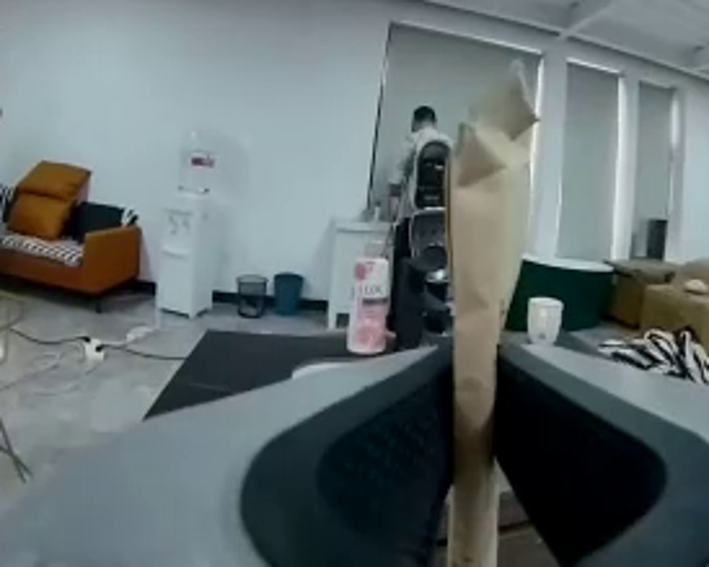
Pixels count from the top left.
checking depth order, the spot at column 366, row 166 or the cup seen at column 544, row 319 nearer the camera?
Answer: The cup seen at column 544, row 319.
From the spot at column 705, row 138, how far is the cup seen at column 544, row 319, in m?
Answer: Around 4.80 meters.
Tell me the distance between the camera and the spot at column 456, row 16. (in m)
Answer: Around 2.96 meters.
For this image, determine the depth of the spot at column 503, row 29. (in m)
Answer: Around 3.00 meters.
